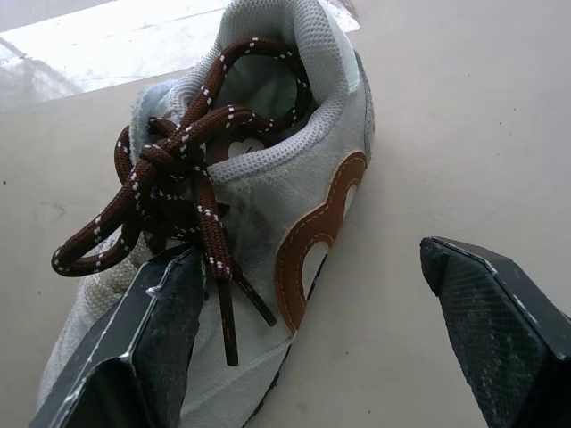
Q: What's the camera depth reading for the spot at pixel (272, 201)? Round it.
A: Around 10 centimeters
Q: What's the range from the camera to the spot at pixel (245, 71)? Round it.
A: Around 11 centimeters
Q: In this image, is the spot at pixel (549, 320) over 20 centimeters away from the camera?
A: No
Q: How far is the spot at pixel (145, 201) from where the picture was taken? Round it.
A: Around 9 centimeters
